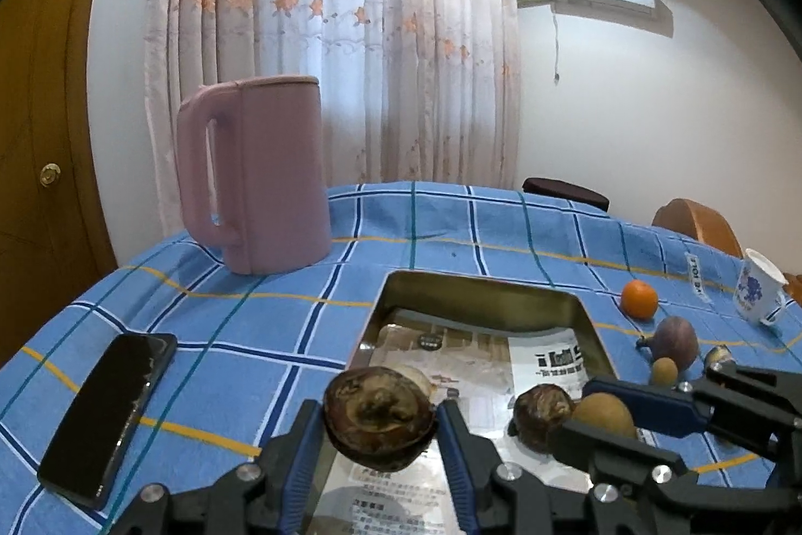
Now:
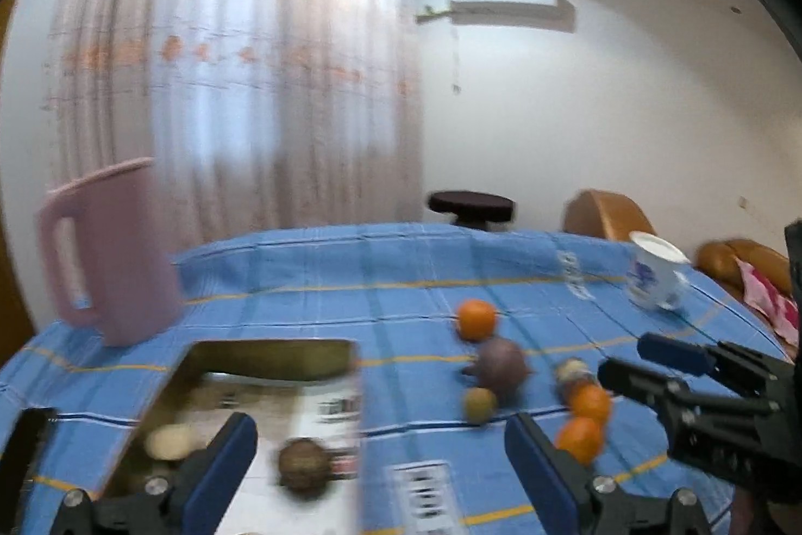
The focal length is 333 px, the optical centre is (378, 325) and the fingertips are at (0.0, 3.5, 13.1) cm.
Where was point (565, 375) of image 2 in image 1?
[717, 361]
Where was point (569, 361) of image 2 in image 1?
[717, 348]
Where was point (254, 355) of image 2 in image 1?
[454, 296]
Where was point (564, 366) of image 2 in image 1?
[714, 353]
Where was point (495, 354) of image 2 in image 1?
[677, 329]
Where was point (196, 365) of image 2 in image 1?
[392, 299]
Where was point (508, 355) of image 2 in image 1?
[687, 332]
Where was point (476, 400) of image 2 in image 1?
[664, 369]
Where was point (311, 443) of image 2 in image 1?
[561, 391]
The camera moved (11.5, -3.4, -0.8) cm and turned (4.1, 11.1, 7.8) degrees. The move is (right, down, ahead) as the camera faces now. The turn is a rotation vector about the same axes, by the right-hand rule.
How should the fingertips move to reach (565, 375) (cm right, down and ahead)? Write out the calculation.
In image 1: (717, 361)
Lens distortion: too large to triangulate
Depth by eye ≈ 24.2 cm
Right of the camera ≈ 15.5 cm
Down from the camera ≈ 4.2 cm
From the fingertips = (right, down, depth) − fingertips = (15.5, 4.2, 24.2) − (0.0, 3.5, 13.1) = (15.5, 0.7, 11.1) cm
If I closed now, would that point be between the fingertips? no
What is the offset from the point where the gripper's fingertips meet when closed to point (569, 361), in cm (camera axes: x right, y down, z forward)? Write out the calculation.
In image 1: (717, 348)
Lens distortion: too large to triangulate
Depth by eye ≈ 25.0 cm
Right of the camera ≈ 16.3 cm
Down from the camera ≈ 3.1 cm
From the fingertips = (right, down, depth) − fingertips = (16.3, 3.1, 25.0) − (0.0, 3.5, 13.1) = (16.3, -0.4, 11.9) cm
If I closed now, would that point be between the fingertips? no
